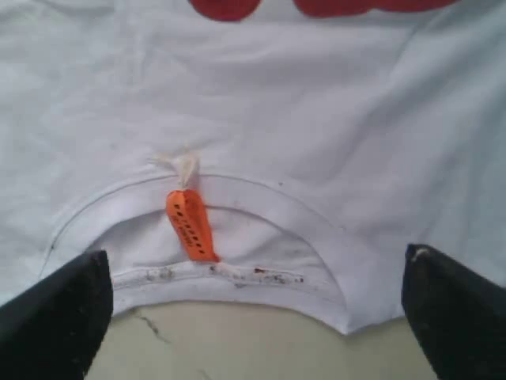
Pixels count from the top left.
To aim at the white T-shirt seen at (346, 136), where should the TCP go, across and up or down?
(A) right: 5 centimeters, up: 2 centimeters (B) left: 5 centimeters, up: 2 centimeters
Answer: A
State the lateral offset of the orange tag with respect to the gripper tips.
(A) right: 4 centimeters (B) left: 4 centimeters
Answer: B
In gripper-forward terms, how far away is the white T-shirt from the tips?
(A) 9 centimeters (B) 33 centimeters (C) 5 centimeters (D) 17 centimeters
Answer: A
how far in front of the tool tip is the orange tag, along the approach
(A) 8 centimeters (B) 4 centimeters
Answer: A
